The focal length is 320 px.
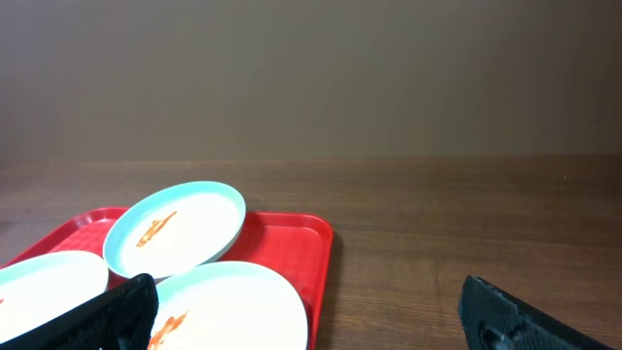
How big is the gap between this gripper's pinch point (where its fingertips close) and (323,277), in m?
0.252

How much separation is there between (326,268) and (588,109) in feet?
1.672

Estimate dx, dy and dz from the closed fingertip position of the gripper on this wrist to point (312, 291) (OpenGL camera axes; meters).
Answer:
(0.005, -0.089, -0.237)

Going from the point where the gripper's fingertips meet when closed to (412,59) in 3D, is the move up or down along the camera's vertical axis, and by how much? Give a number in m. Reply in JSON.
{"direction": "up", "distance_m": 0.222}

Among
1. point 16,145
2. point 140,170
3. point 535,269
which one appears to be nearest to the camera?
point 535,269

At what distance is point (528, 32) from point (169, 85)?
2.025 feet

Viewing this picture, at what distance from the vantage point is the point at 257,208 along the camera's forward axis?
49.1 centimetres

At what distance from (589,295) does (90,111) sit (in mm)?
856

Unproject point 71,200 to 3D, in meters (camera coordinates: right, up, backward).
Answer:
(-0.432, -0.049, -0.569)

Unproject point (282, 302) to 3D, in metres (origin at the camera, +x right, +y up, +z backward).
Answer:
(-0.025, -0.126, -0.306)

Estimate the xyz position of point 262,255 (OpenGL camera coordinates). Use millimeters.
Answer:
(-56, -100, -388)

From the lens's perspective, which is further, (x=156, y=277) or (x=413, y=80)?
(x=413, y=80)

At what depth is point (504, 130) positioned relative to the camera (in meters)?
0.544

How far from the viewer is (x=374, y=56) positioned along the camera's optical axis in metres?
0.524

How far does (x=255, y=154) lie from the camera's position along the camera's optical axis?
2.128 feet

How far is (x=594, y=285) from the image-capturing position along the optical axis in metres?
0.307

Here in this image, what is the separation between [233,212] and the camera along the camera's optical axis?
0.440 metres

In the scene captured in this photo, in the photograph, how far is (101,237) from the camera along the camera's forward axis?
44.9 centimetres

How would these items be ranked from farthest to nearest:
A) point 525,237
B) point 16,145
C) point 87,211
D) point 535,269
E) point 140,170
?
point 16,145 → point 140,170 → point 87,211 → point 525,237 → point 535,269

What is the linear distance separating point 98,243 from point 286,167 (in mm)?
324

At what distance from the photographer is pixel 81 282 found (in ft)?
1.203

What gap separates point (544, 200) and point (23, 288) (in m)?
0.676

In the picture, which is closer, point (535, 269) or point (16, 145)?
point (535, 269)

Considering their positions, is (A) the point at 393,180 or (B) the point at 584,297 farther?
(A) the point at 393,180

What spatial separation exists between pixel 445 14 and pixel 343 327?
465 mm

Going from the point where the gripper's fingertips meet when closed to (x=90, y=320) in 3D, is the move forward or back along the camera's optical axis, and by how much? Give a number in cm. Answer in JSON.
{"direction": "back", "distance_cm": 2.8}

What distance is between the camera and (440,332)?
0.278 meters
